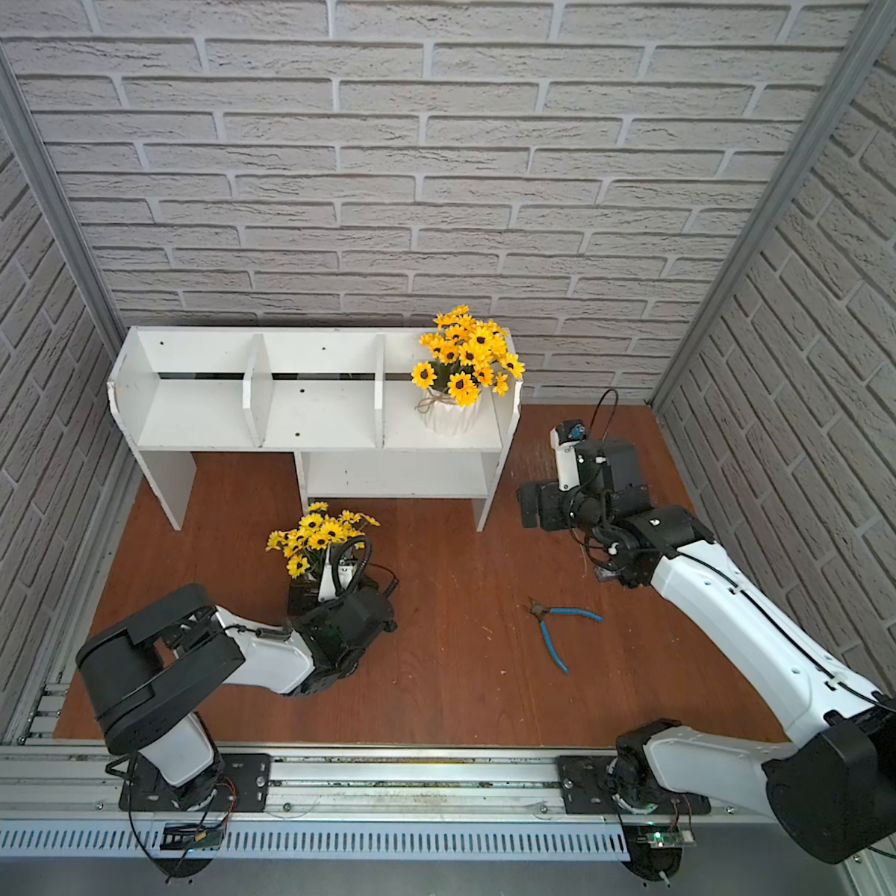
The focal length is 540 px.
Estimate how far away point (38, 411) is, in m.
0.89
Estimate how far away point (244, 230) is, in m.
0.97
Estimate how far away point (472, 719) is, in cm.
81.8
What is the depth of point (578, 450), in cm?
63.5
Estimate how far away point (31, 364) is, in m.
0.87
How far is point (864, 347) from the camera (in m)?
0.74
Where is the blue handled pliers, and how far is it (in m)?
(541, 613), 0.917 m
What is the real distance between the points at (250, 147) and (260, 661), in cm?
76.9
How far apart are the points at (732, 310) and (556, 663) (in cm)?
73.6
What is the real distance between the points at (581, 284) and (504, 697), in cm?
76.9
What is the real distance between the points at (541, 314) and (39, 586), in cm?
105.2
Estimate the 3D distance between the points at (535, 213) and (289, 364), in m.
0.51
